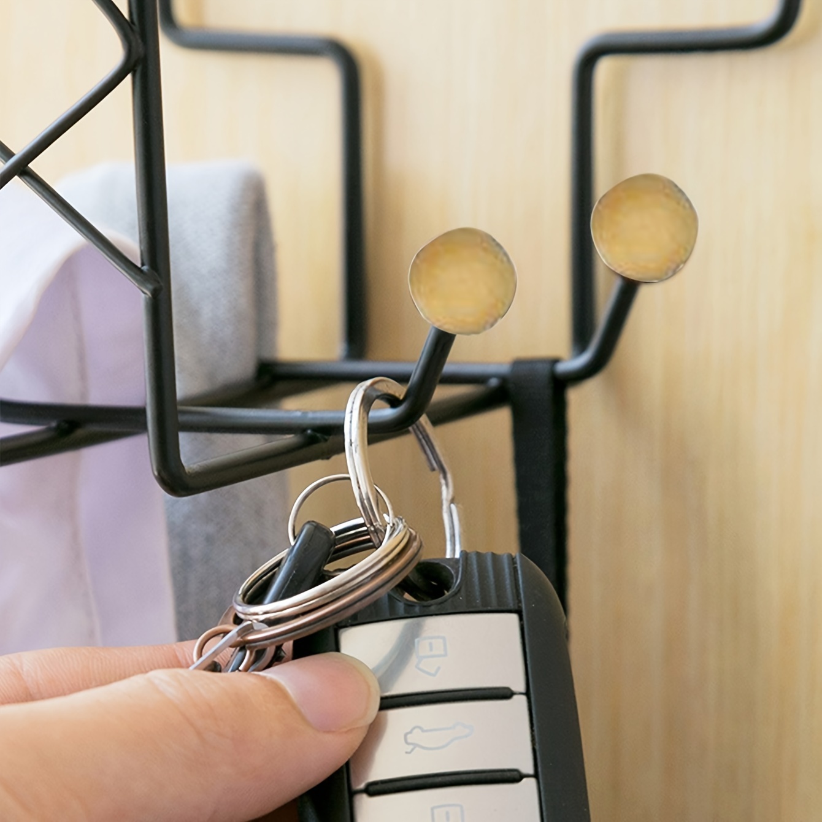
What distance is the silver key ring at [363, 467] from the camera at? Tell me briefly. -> The camera is separated from the silver key ring at [363, 467] by 18.5 centimeters.
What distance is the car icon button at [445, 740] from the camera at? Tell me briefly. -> The camera is separated from the car icon button at [445, 740] by 17.7 centimeters.
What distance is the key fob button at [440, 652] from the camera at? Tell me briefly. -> The camera is separated from the key fob button at [440, 652] by 18.1 centimeters.
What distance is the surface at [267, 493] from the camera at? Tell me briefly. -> The camera is separated from the surface at [267, 493] by 26.7 centimeters.
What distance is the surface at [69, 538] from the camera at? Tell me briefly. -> The camera is separated from the surface at [69, 538] by 23.9 centimeters.
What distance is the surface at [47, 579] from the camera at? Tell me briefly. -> The camera is separated from the surface at [47, 579] by 23.5 centimeters.
